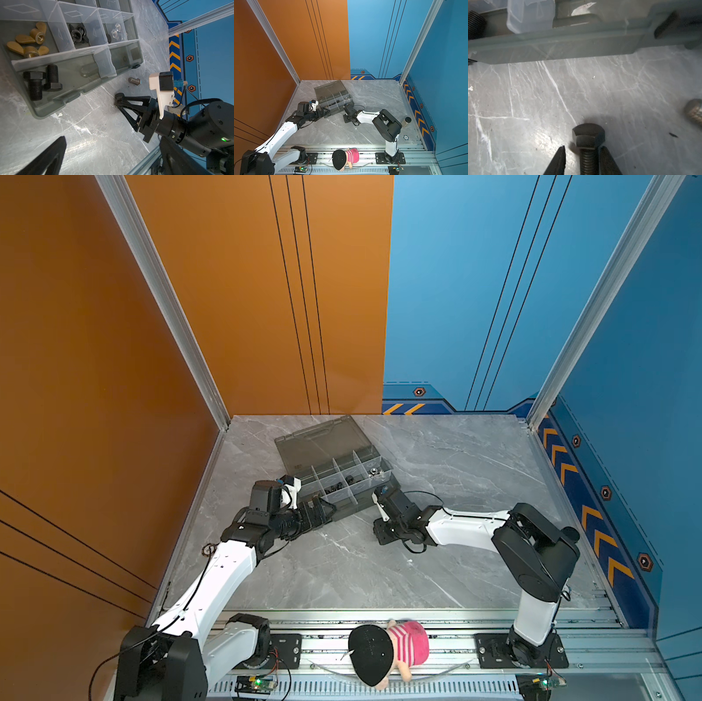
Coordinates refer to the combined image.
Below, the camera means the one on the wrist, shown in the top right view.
How far above or below the gripper's pointing line does the black bolt at column 588, row 138 sit in the in-hand camera (meters)? A rough figure will do.
-> up 0.02 metres
